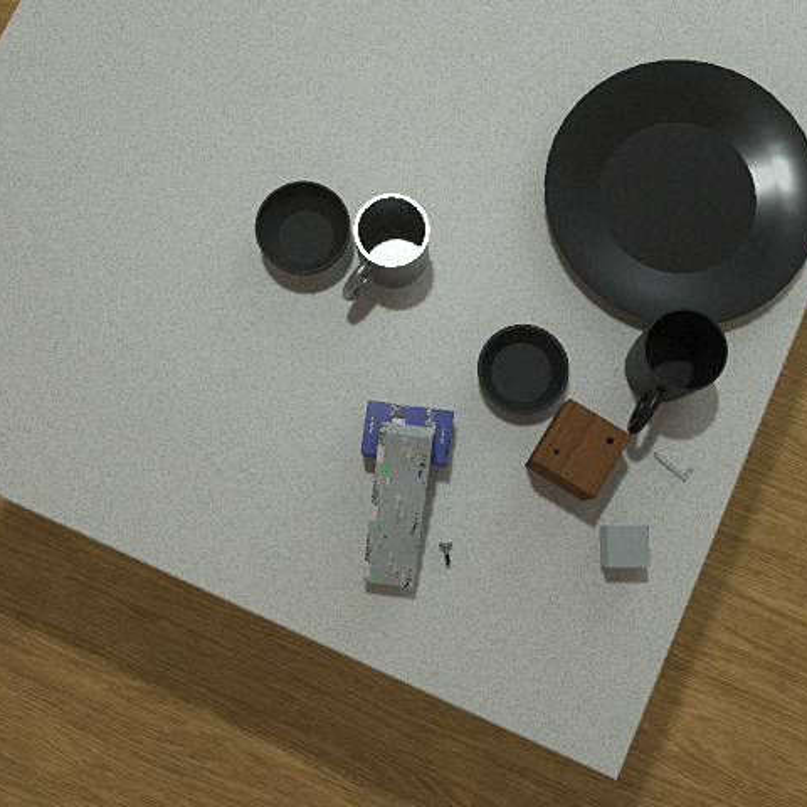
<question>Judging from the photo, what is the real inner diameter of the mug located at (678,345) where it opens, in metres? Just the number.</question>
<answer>0.069</answer>
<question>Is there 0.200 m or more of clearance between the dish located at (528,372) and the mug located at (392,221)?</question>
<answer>no</answer>
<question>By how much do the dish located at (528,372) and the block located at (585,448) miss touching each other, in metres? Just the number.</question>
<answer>0.006</answer>
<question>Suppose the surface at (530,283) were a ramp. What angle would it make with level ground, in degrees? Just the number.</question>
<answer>0</answer>
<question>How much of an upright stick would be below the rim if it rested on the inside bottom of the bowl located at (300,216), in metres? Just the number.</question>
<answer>0.031</answer>
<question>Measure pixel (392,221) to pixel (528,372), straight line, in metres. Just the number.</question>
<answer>0.195</answer>
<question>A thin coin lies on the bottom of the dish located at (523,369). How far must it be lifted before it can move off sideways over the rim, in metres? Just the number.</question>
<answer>0.017</answer>
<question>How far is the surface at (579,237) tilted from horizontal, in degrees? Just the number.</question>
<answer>21</answer>
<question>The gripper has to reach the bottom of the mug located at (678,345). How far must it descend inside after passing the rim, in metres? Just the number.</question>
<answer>0.091</answer>
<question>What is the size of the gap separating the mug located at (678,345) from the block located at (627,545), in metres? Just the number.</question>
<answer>0.081</answer>
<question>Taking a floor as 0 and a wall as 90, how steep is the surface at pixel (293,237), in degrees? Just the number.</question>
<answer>0</answer>
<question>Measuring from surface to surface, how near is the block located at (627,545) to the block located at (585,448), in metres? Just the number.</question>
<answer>0.027</answer>
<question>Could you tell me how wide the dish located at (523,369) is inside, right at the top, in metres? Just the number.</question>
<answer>0.078</answer>
